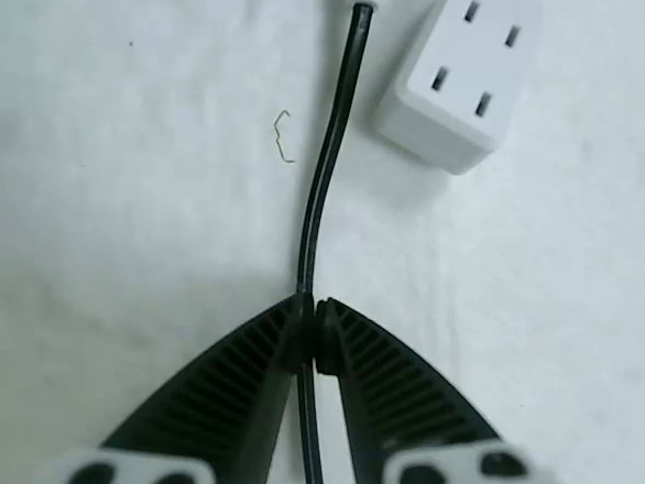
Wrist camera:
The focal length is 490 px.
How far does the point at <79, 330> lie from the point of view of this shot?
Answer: 0.128 m
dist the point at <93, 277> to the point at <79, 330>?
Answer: 0.014 m
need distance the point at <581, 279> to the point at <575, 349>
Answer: 0.021 m
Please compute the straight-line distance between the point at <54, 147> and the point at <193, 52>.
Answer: 0.043 m
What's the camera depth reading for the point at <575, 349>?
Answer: 0.143 m
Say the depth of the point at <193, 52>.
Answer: 0.133 m
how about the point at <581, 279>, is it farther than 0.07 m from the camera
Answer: yes
